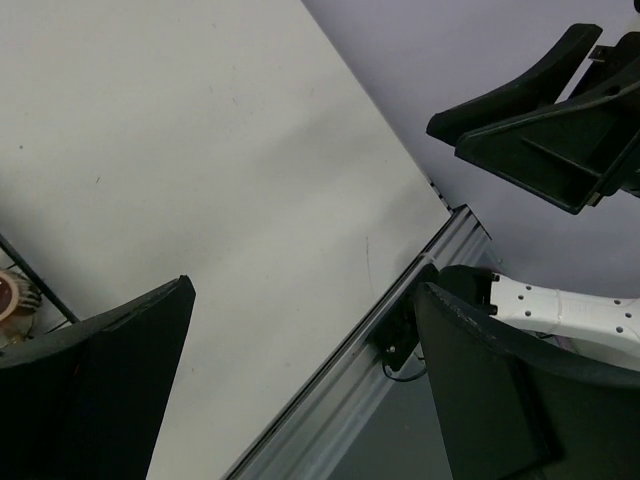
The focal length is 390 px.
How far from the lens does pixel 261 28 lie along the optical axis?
65.1cm

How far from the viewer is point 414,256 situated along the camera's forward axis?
2.231 ft

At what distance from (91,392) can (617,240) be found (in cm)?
78.8

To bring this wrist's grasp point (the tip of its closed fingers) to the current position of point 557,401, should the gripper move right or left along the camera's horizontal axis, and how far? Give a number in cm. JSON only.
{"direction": "right", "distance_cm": 4.4}

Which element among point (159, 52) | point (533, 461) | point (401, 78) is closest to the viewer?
point (533, 461)

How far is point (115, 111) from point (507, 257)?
2.419 ft

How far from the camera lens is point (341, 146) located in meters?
0.67

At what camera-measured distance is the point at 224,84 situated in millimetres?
578

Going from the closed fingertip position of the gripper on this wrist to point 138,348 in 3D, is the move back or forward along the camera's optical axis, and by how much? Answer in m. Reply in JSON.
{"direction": "back", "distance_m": 0.044}

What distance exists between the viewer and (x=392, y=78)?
738mm

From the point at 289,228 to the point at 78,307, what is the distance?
0.909 feet

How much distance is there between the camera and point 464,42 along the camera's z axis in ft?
2.06

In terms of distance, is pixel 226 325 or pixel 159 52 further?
pixel 159 52

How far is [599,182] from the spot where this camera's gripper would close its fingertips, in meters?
0.18

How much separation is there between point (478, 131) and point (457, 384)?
16.0 cm

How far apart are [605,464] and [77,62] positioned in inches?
23.35

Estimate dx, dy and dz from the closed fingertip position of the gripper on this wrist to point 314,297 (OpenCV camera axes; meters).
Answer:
(0.000, 0.059, 0.401)

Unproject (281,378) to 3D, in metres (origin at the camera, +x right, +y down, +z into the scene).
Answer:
(-0.047, 0.171, 0.492)

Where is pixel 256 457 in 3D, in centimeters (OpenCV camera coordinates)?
(-7.1, 24.6, 44.4)

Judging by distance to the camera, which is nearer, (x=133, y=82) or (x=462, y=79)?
(x=133, y=82)

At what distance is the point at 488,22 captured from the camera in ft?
1.95

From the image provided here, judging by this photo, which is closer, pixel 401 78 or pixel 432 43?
pixel 432 43

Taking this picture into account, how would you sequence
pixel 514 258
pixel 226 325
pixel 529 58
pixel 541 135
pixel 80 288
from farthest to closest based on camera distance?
pixel 514 258 → pixel 529 58 → pixel 226 325 → pixel 80 288 → pixel 541 135

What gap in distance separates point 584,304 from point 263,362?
40.3cm

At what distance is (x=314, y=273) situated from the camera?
56.3 cm

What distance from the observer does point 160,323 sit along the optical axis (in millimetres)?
120

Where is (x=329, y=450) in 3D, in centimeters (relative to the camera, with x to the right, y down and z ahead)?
(1.4, 26.4, 49.3)
